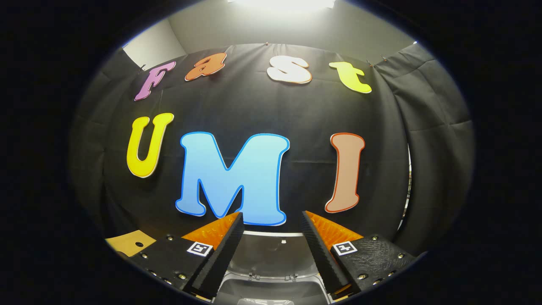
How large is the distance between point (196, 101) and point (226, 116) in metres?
0.164

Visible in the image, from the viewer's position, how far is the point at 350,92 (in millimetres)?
445

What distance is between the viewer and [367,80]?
457 mm

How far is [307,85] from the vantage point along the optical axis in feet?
1.448

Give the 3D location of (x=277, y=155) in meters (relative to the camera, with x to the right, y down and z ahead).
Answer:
(0.016, -0.002, 0.366)

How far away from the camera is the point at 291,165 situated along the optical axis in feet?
1.227

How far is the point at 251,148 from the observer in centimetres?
36.7

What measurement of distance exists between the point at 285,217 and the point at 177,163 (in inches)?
15.03

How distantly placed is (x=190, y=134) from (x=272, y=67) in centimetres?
44.9

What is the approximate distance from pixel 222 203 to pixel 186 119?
341 mm

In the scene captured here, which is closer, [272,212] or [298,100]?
[272,212]

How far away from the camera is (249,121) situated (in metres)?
0.394

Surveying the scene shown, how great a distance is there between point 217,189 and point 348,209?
430 millimetres

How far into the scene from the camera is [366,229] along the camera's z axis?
0.365 metres

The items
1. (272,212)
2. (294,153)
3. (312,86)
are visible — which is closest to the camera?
(272,212)

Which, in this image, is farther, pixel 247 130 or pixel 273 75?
pixel 273 75

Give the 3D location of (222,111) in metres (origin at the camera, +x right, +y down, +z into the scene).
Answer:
(-0.159, -0.168, 0.401)

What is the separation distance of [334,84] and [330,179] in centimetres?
44.0

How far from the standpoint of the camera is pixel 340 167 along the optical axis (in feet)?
1.251

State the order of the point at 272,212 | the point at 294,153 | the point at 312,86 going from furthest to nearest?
the point at 312,86
the point at 294,153
the point at 272,212

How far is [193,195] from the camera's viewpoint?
34.4cm

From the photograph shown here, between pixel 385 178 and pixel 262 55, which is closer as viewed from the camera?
pixel 385 178

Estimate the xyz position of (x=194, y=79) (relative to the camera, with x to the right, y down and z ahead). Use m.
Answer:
(-0.341, -0.386, 0.435)
